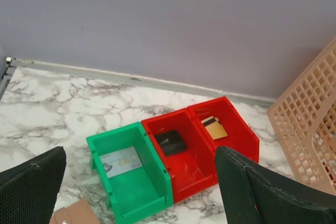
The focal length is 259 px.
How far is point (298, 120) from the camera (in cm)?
65.3
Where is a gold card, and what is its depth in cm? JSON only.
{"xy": [215, 128], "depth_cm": 66.3}
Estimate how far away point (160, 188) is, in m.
0.526
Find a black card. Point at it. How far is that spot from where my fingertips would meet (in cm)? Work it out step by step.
Where the fingertips would meet: pixel (140, 151), depth ≈ 14.9 cm
Black card: pixel (172, 142), depth ≈ 62.2 cm
Forward = object depth - fingertip depth = 62.2 - 14.9 = 47.3 cm
Right of the fingertips ≈ 5.3 cm
Down from the fingertips ≈ 3.7 cm
Straight-line distance = √(forward² + right² + down²) = √(47.3² + 5.3² + 3.7²) = 47.7 cm
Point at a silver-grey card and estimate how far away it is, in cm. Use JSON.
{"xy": [122, 161], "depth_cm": 57.6}
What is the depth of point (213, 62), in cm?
68.3
